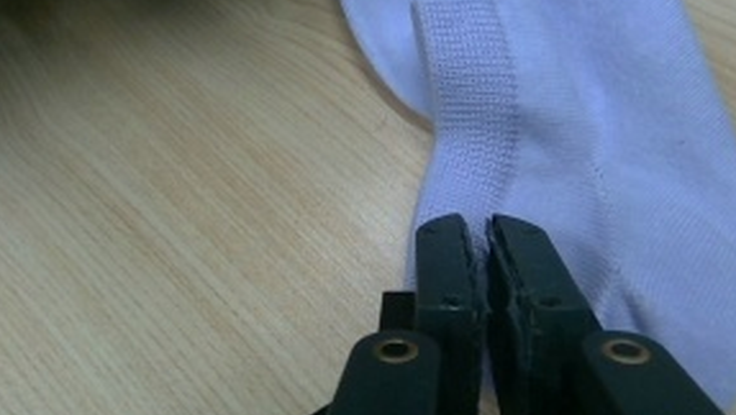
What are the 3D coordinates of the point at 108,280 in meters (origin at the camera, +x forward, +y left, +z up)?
(0.126, 0.055, -0.016)

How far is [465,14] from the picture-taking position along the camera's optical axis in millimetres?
100

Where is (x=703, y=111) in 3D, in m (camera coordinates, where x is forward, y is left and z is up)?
(0.091, -0.058, 0.017)

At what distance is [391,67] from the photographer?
0.441 ft

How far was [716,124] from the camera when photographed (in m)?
0.090

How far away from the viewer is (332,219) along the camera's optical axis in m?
0.123

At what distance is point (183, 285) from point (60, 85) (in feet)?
0.225

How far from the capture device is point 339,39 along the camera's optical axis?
0.476ft

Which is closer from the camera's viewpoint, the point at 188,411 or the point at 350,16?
the point at 188,411

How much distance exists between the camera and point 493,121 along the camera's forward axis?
97mm

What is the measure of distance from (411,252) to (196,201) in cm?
5.1

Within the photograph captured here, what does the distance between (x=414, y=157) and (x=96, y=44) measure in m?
0.093

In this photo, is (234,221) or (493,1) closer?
(493,1)

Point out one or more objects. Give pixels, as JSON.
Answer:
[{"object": "ribbed cuff band", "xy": [468, 60]}]

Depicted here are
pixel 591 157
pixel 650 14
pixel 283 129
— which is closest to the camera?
pixel 591 157

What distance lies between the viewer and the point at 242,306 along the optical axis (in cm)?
11.8

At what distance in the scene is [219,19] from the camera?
0.154 metres

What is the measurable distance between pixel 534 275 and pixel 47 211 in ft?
0.371
